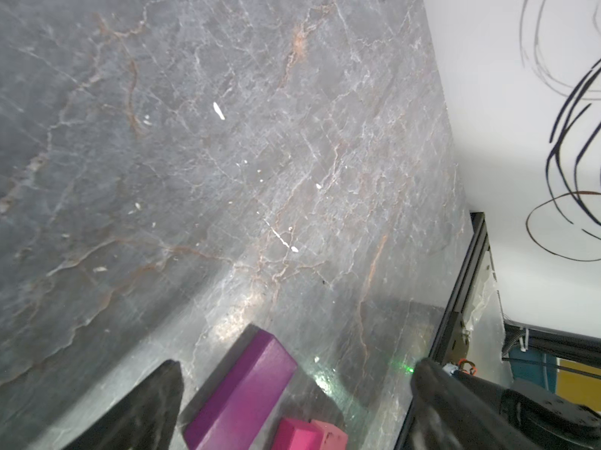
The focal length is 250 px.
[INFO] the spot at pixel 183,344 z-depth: 121 millimetres
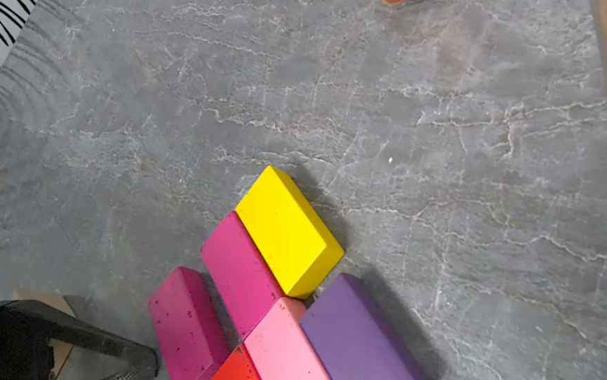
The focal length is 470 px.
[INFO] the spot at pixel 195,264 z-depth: 291 millimetres
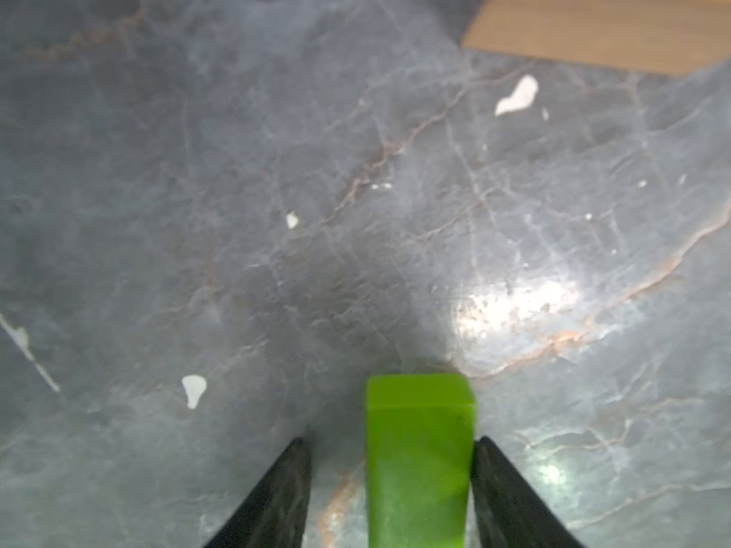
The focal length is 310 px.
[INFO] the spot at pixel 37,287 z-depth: 87 millimetres
